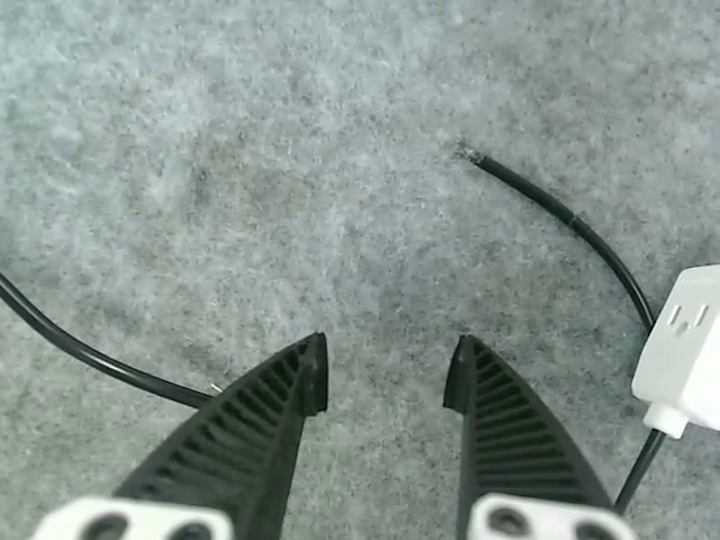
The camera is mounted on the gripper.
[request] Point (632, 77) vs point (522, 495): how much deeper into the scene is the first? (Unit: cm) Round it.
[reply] 10 cm.
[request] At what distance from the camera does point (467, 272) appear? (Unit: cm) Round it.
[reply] 18 cm.
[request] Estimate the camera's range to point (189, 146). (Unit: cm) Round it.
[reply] 17 cm.
